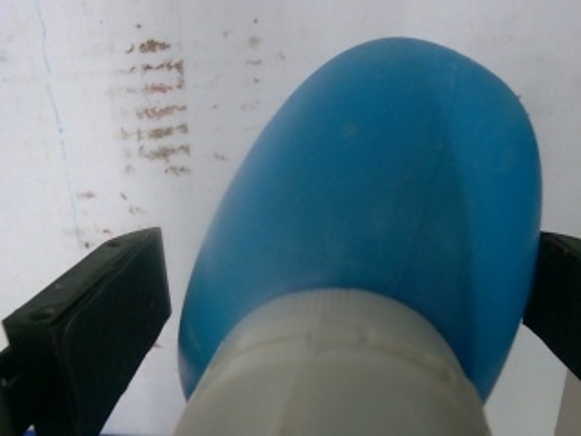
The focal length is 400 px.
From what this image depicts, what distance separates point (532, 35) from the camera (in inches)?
7.53

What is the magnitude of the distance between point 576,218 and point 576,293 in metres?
0.166

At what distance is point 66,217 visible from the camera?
9.42 inches

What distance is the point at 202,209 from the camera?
0.752ft

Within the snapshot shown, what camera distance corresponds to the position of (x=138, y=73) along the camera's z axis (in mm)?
214

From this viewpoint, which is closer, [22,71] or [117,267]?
[117,267]

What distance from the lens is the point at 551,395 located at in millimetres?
234

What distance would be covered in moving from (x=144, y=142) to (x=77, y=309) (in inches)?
6.82

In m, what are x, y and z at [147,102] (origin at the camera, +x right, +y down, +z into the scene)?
(-0.077, -0.063, 0.217)

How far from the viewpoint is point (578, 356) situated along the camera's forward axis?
3.10 inches

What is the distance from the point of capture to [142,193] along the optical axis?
231mm

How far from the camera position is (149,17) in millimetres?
205

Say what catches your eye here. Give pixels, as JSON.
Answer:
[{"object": "bottle", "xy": [374, 182]}]

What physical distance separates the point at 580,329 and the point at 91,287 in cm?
9.6

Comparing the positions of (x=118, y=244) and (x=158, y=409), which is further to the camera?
(x=158, y=409)

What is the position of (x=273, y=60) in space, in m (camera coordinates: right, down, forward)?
(-0.009, -0.082, 0.206)

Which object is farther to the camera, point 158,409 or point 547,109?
point 158,409

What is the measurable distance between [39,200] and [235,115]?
13.0 cm
